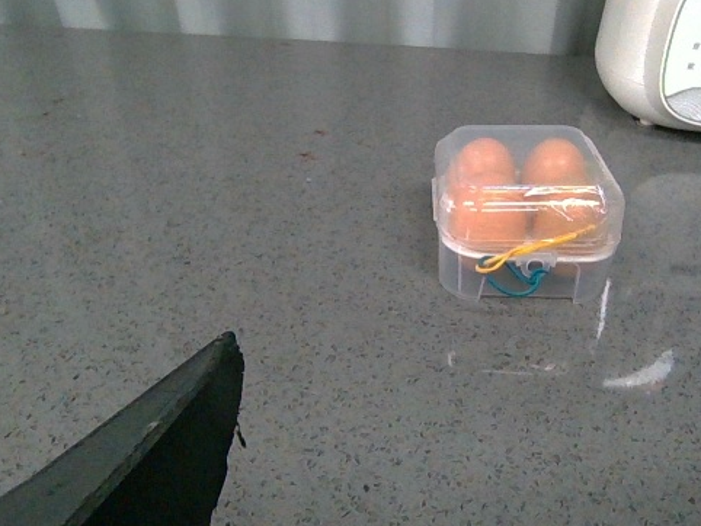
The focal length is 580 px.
Depth to the egg @ (554,162), please. Give it in centimeters. Answer in JSON.
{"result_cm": 34.3}
By how much, and which way, is the egg @ (554,162) off to the side of the gripper in centimeters? Answer in JSON. Use signs: + is left.
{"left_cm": -6.7}
